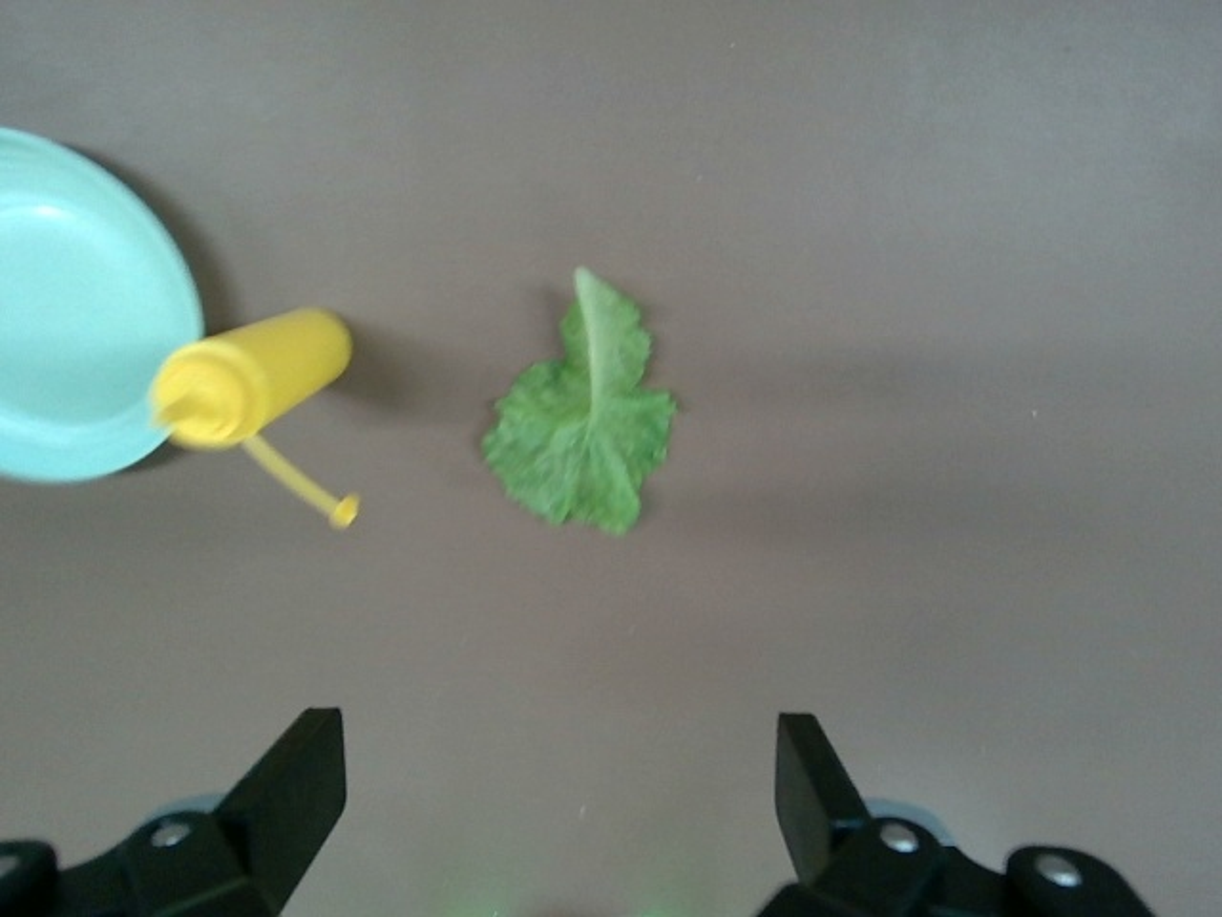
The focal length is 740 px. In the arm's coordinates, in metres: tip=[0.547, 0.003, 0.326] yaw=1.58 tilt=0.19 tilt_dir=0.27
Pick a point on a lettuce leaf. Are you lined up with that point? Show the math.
Lettuce leaf: pixel (575, 444)
Spot straight below the gripper: (568, 409)
Gap right in the image: about 0.004 m
Gap up in the image: about -0.021 m
Image right, in the arm's axes = (cos(yaw), sin(yaw)) = (cos(1.58), sin(1.58)) = (-0.009, 1.000)
Image up, in the arm's axes = (-sin(yaw), cos(yaw)) = (-1.000, -0.009)
Move = gap right * image right + gap up * image up = 0.004 * (-0.009, 1.000) + (-0.021) * (-1.000, -0.009) = (0.021, 0.004) m
Goal = tip + move = (0.547, 0.003) + (0.021, 0.004) = (0.568, 0.007) m
Distance to move = sqrt(0.021^2 + 0.004^2) = 0.021 m
Lined up (within 0.02 m)? 0.021 >= 0.02, so no
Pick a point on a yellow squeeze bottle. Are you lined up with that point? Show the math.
Yellow squeeze bottle: pixel (222, 386)
Spot straight below the gripper: (568, 409)
Gap right in the image: about -0.148 m
Gap up in the image: about 0.045 m
Image right, in the arm's axes = (cos(yaw), sin(yaw)) = (cos(1.58), sin(1.58)) = (-0.009, 1.000)
Image up, in the arm's axes = (-sin(yaw), cos(yaw)) = (-1.000, -0.009)
Move = gap right * image right + gap up * image up = -0.148 * (-0.009, 1.000) + 0.045 * (-1.000, -0.009) = (-0.044, -0.148) m
Goal = tip + move = (0.547, 0.003) + (-0.044, -0.148) = (0.503, -0.145) m
Distance to move = sqrt((-0.044)^2 + (-0.148)^2) = 0.154 m
Lined up (within 0.02 m)? 0.154 >= 0.02, so no
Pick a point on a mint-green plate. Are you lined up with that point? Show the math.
Mint-green plate: pixel (100, 300)
Spot straight below the gripper: (568, 409)
Gap right in the image: about -0.278 m
Gap up in the image: about 0.073 m
Image right, in the arm's axes = (cos(yaw), sin(yaw)) = (cos(1.58), sin(1.58)) = (-0.009, 1.000)
Image up, in the arm's axes = (-sin(yaw), cos(yaw)) = (-1.000, -0.009)
Move = gap right * image right + gap up * image up = -0.278 * (-0.009, 1.000) + 0.073 * (-1.000, -0.009) = (-0.070, -0.279) m
Goal = tip + move = (0.547, 0.003) + (-0.070, -0.279) = (0.477, -0.276) m
Distance to move = sqrt((-0.070)^2 + (-0.279)^2) = 0.288 m
Lined up (within 0.02 m)? 0.288 >= 0.02, so no
